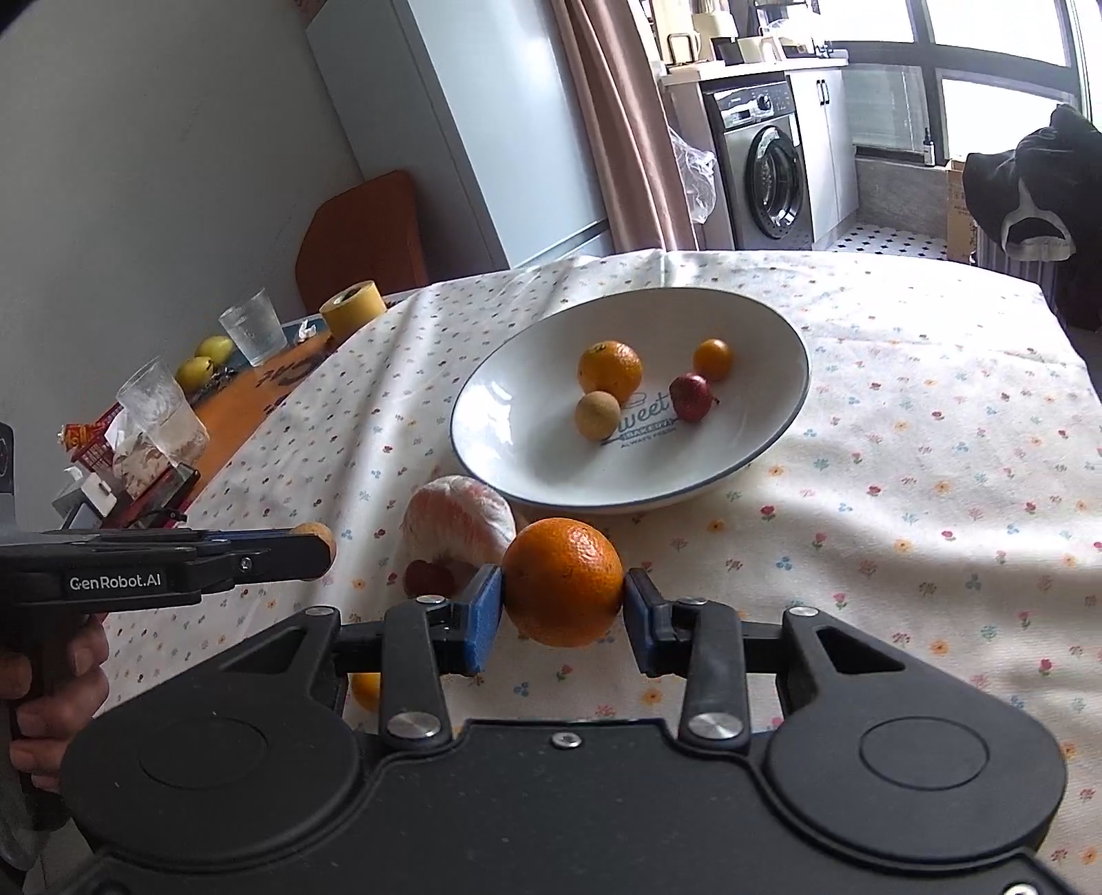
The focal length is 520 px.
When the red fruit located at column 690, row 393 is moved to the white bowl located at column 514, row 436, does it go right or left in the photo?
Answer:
Left.
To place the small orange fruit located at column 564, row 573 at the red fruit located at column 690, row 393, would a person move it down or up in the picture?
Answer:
Up.
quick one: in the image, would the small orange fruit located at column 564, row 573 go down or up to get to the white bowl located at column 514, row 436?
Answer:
Up.
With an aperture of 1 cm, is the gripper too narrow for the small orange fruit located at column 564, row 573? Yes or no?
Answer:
Yes.
